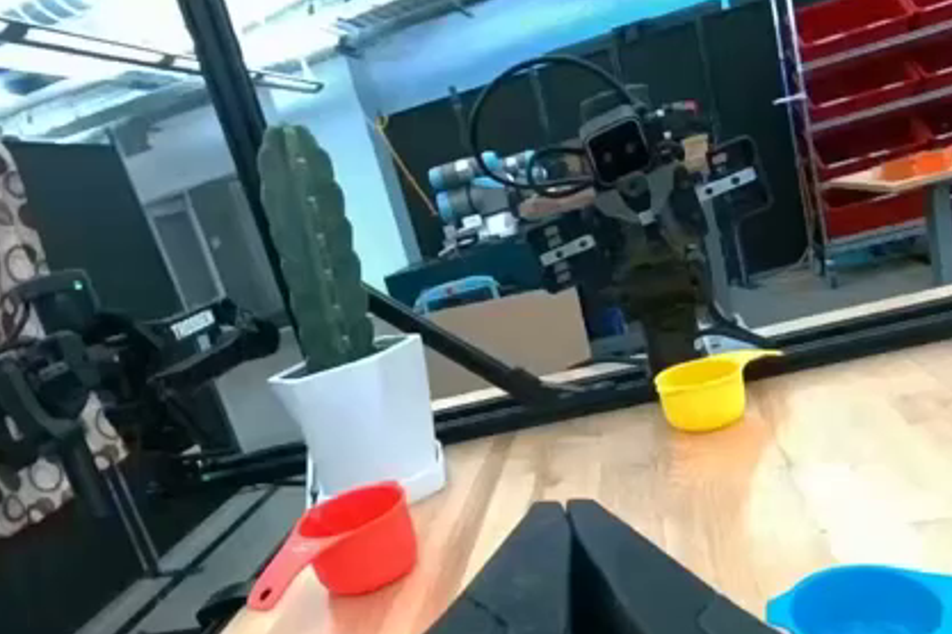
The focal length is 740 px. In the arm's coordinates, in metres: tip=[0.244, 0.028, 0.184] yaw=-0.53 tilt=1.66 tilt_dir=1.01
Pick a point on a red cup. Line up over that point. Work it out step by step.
Red cup: pixel (355, 537)
Where the gripper would land: below the image
Offset right in the image ≈ -0.147 m
Offset up in the image ≈ 0.370 m
Image right, in the arm's axes = (cos(yaw), sin(yaw)) = (cos(-0.53), sin(-0.53)) = (0.863, -0.506)
Image up, in the arm's axes = (-sin(yaw), cos(yaw)) = (0.506, 0.863)
Move = offset right · image right + offset up · image up = -0.147 · (0.863, -0.506) + 0.370 · (0.506, 0.863) = (0.060, 0.394) m
Target = tip + move = (0.244, 0.028) + (0.060, 0.394) = (0.304, 0.422) m
Distance to move = √(0.060² + 0.394²) = 0.399 m
Lined up before moving (within 0.02 m)? 0.399 ≥ 0.02, so no
